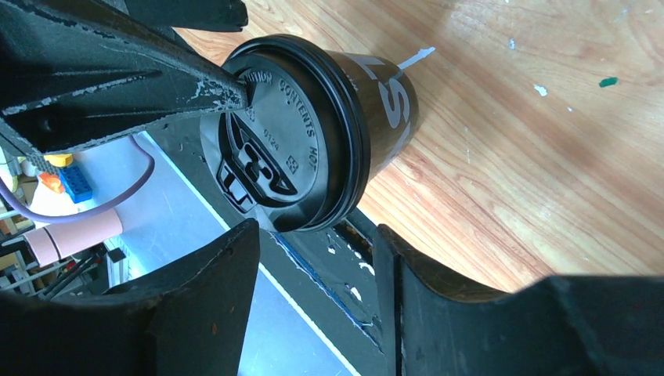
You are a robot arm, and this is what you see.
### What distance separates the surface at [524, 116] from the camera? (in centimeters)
17.0

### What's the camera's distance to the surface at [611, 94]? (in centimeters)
14.7

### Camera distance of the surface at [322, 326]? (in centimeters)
34.1

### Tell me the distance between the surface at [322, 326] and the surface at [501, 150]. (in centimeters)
24.8

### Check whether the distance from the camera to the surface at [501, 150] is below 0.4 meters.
yes

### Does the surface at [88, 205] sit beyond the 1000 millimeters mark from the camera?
no

